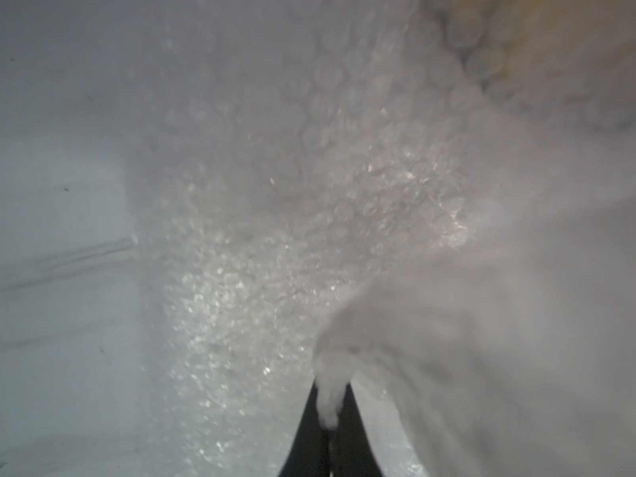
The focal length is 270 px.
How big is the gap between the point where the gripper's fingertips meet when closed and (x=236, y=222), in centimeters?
7.6

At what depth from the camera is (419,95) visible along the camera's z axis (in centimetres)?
10.1

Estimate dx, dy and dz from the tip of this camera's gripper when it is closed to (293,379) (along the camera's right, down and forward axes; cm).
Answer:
(-2.1, 3.1, 6.9)

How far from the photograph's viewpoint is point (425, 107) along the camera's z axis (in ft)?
0.337

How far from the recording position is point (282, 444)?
0.187 metres

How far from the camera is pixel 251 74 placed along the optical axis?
0.101 metres

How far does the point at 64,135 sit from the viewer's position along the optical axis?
0.113 meters

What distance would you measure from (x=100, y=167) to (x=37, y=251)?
5.4cm

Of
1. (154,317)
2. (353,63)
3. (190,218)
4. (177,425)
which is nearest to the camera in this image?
(353,63)

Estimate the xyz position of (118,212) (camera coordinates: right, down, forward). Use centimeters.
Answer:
(-8.7, -1.1, 12.3)

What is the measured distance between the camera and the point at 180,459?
19.3 cm

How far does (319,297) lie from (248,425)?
10.3 cm

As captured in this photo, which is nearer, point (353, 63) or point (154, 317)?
point (353, 63)

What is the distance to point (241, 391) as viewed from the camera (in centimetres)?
16.8

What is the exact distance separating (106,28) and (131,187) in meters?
0.054

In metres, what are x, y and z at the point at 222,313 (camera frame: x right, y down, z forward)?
(-0.049, 0.037, 0.145)

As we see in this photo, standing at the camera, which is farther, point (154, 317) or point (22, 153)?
point (154, 317)

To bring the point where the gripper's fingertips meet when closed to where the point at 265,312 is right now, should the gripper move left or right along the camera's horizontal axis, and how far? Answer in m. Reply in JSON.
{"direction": "left", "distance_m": 0.035}

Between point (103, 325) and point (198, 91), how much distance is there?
0.410 ft

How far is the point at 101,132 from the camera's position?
0.112 metres

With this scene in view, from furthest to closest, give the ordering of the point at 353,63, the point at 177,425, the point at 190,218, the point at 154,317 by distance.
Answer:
the point at 177,425 → the point at 154,317 → the point at 190,218 → the point at 353,63

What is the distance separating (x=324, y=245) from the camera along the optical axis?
0.426ft

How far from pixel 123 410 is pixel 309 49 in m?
0.216

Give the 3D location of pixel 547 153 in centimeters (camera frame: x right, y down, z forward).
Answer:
(9.8, -3.4, 10.6)

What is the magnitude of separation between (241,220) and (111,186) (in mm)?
54

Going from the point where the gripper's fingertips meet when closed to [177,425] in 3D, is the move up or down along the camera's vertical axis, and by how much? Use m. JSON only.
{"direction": "down", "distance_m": 0.063}

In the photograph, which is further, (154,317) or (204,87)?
(154,317)
